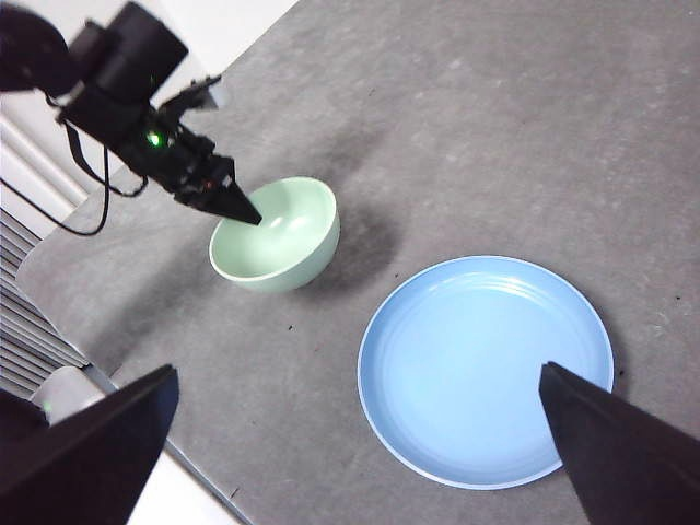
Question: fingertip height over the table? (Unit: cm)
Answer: The drop is 28.8 cm.

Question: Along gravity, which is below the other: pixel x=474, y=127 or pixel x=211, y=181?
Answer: Pixel x=474, y=127 is lower.

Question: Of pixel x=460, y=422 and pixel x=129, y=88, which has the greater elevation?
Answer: Pixel x=129, y=88 is higher.

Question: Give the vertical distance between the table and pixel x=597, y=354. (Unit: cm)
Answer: Its height is 1.6 cm.

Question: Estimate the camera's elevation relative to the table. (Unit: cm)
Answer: The camera is at 39.9 cm.

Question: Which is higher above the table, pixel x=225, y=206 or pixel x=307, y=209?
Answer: Pixel x=225, y=206 is higher.

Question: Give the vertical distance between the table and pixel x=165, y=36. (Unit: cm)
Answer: It's 25.1 cm up.

